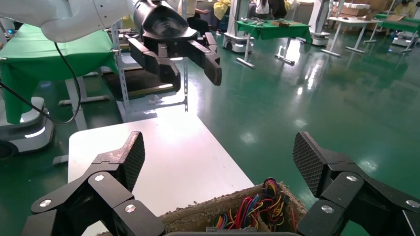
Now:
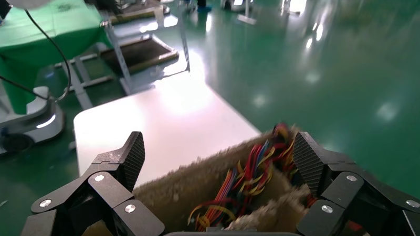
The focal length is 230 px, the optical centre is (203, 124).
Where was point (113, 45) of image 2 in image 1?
[119, 70]
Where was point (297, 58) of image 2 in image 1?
[288, 104]
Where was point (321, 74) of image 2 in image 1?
[309, 121]
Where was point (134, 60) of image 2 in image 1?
[135, 86]
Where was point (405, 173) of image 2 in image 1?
hidden
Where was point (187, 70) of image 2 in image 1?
[184, 104]
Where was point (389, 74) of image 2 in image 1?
[370, 131]
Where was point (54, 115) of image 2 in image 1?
[44, 127]
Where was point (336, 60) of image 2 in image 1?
[324, 111]
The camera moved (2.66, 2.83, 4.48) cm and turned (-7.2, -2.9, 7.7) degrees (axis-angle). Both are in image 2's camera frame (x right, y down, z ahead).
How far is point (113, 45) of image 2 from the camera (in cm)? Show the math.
In image 1: (119, 70)
Lens distortion: small
With the camera's turn undone = (119, 70) rotated by (7.2, 2.9, -7.7) degrees = (121, 51)
Shift in x = 121 - 113 = 8 px, too small to triangulate
Depth by eye ≈ 140.1 cm
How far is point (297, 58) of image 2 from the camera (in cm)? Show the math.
In image 1: (288, 104)
Lens distortion: small
With the camera's turn undone = (288, 104) rotated by (7.2, 2.9, -7.7) degrees = (298, 61)
Shift in y = 61 - 58 = 3 px, too small to triangulate
Depth by eye ≈ 253.2 cm
